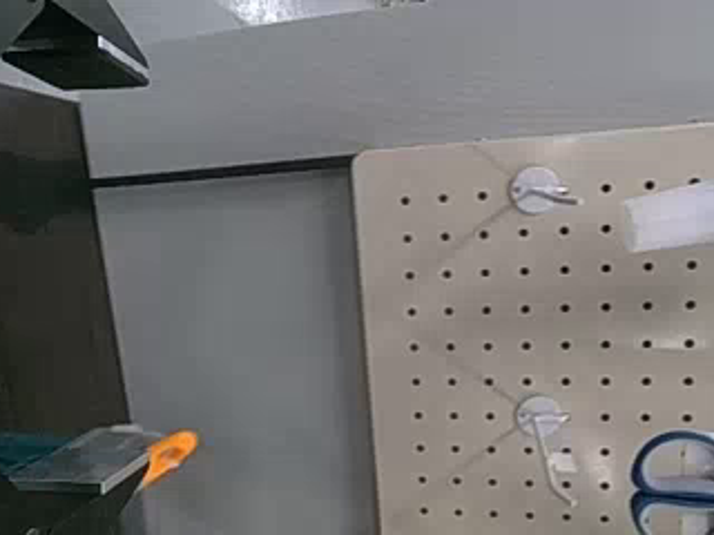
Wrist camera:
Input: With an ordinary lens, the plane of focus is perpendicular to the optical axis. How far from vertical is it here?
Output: around 74°
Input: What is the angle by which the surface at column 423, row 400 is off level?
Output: around 0°
